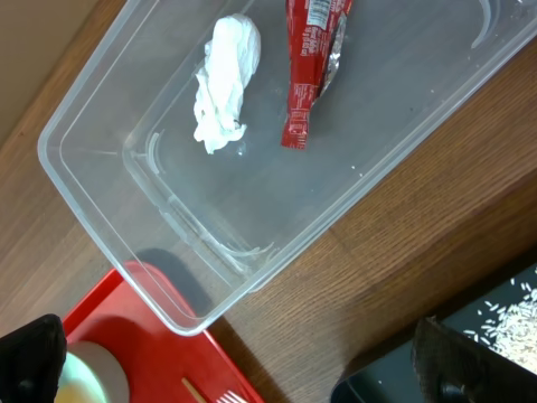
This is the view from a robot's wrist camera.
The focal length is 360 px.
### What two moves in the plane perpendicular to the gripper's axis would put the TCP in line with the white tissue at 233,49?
You'd move 0.2 inches left and 2.4 inches up.

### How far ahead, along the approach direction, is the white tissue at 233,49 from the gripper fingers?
Roughly 8.8 inches ahead of the tips.

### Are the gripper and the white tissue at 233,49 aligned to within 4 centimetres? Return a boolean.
False

